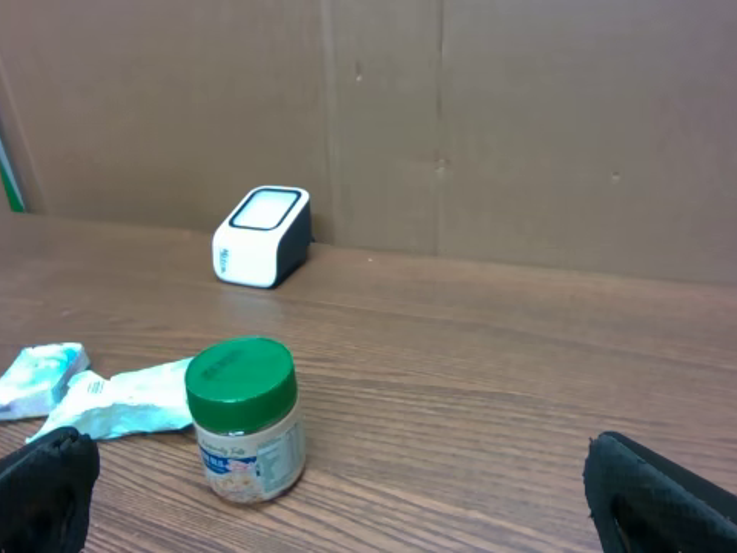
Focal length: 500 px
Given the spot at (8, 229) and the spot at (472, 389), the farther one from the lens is the spot at (8, 229).
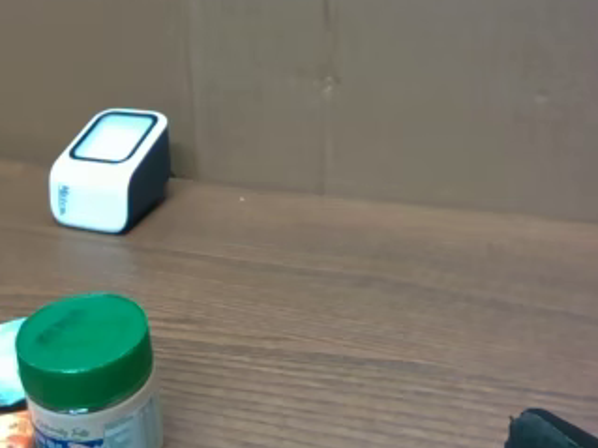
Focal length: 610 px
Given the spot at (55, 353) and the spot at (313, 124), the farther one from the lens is the spot at (313, 124).
